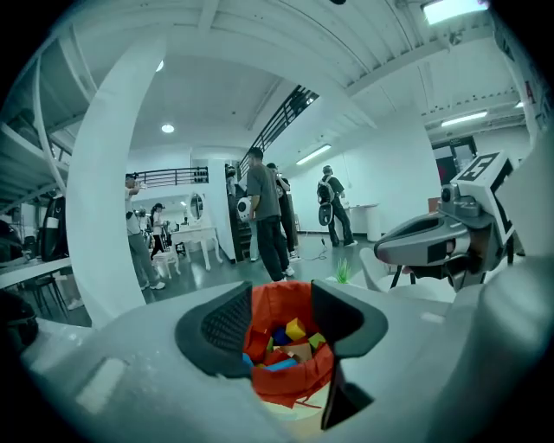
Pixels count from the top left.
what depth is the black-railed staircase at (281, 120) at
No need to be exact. 309 centimetres, roughly.
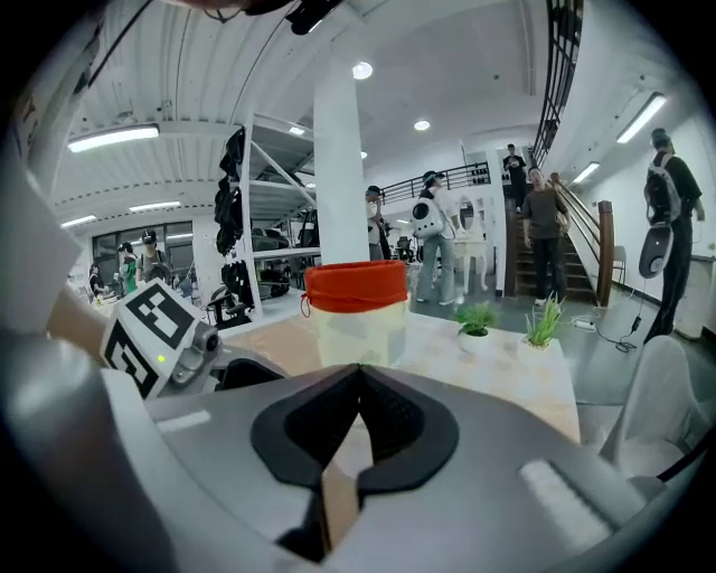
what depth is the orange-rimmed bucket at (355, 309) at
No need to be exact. 24 centimetres, roughly.
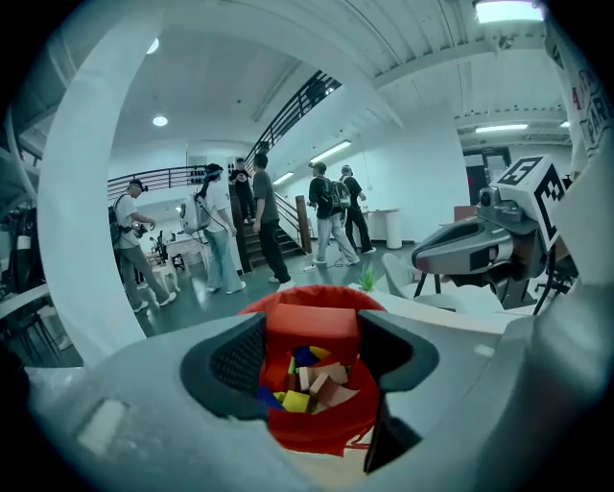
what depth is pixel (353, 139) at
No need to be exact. 292 centimetres, roughly.
